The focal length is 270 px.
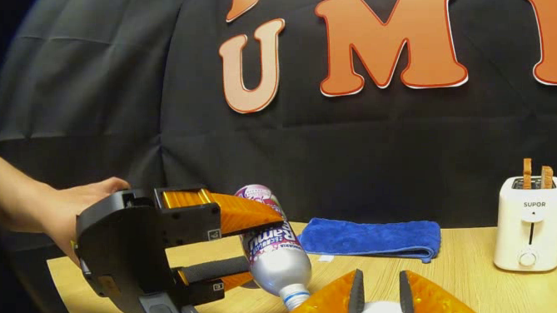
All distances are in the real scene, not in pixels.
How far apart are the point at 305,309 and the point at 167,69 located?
1.242 meters

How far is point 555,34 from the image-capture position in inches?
9.91

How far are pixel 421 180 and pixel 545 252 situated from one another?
0.328m

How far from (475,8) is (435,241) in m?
0.583

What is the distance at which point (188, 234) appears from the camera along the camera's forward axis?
0.209 m

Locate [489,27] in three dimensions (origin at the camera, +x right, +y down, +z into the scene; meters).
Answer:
(0.404, -0.323, 0.356)

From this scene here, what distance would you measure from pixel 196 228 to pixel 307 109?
0.514 metres

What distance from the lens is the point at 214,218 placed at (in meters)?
0.216

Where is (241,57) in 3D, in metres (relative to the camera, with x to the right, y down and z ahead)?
(-0.139, -0.346, 0.794)

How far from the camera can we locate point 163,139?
1.087 m

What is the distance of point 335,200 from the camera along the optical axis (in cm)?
65.7

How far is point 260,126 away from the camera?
30.06 inches

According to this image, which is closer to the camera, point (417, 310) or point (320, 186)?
point (417, 310)

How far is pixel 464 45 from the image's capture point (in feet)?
1.318

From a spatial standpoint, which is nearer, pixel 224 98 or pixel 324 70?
pixel 324 70

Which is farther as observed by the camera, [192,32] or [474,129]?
[192,32]

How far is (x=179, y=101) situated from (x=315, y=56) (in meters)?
0.637

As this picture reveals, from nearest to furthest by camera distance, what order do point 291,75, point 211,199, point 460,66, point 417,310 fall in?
point 417,310
point 211,199
point 460,66
point 291,75

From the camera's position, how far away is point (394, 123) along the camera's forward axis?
0.531 meters

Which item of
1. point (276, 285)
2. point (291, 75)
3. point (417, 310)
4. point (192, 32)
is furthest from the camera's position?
point (192, 32)

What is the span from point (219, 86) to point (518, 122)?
2.823 feet

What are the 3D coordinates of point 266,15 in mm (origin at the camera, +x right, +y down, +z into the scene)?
(-82, -497, 740)

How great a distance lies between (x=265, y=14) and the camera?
0.743m
